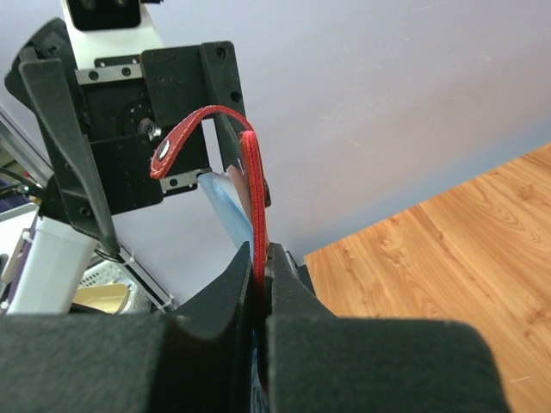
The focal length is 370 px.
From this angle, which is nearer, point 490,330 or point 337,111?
point 490,330

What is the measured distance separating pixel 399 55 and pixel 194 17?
35.6 centimetres

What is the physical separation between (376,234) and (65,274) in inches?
22.49

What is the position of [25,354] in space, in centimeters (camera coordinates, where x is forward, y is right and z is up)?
(3.2, -2.2, -1.3)

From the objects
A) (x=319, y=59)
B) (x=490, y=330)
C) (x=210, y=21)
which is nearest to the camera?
(x=490, y=330)

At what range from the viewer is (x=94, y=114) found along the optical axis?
234mm

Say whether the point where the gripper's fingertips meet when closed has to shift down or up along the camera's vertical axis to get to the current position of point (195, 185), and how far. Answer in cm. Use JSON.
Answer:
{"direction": "up", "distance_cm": 3.4}

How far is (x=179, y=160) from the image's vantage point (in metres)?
0.265

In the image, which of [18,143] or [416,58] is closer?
[18,143]

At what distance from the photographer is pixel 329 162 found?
73.8 centimetres

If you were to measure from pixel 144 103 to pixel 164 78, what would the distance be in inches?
0.86

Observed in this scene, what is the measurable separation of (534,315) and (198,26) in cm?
65.2

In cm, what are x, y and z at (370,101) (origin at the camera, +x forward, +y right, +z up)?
(68.8, 17.8, 19.7)

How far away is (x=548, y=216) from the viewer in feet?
2.009

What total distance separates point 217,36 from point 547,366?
0.655 m

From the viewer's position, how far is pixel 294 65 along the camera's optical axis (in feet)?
2.087

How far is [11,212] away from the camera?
1.817ft

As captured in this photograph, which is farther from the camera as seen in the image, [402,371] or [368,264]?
[368,264]

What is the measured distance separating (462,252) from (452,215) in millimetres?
98

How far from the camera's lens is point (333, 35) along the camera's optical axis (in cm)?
62.0

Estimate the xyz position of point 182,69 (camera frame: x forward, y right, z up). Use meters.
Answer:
(0.245, -0.061, 0.091)

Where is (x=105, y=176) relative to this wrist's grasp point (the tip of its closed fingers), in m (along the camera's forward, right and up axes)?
(0.089, -0.105, 0.038)

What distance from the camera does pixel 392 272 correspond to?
66.8cm

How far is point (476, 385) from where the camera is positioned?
0.030 metres

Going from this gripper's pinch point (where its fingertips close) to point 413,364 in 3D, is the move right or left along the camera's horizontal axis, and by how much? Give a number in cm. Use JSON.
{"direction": "right", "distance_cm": 1.6}

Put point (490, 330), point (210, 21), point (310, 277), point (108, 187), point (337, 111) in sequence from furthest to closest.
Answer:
point (310, 277), point (337, 111), point (210, 21), point (490, 330), point (108, 187)

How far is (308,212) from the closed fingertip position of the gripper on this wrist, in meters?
0.645
